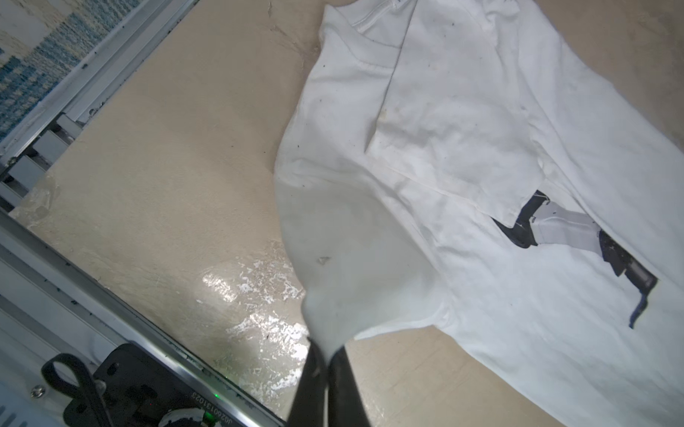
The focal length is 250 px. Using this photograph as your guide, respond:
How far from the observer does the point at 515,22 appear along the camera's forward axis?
293 mm

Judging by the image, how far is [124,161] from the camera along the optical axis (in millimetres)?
212

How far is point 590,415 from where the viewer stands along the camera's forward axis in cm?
31.5

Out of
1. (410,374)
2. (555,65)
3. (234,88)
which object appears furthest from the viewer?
(555,65)

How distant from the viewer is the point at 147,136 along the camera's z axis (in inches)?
8.49

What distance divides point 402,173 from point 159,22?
277mm

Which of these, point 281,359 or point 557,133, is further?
point 557,133

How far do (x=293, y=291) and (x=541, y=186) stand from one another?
298mm

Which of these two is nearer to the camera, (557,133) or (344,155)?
(344,155)

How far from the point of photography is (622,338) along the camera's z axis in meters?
0.32

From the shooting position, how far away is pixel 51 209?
7.90 inches

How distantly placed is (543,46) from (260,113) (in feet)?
1.09

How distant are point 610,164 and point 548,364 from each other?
0.23 m

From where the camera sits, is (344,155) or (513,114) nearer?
(344,155)

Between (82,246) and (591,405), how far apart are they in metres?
0.55

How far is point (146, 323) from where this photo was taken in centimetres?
21.8

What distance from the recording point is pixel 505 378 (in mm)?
292

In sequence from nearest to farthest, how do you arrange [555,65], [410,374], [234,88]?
[234,88], [410,374], [555,65]

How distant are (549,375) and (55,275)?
0.50 metres

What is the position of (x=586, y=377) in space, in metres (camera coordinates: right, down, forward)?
(0.278, 0.175, 0.314)

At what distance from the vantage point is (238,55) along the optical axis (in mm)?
231

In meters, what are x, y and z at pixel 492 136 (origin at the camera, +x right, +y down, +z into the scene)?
(0.166, -0.081, 0.288)

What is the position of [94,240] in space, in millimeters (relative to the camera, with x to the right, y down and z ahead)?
(-219, 23, 208)
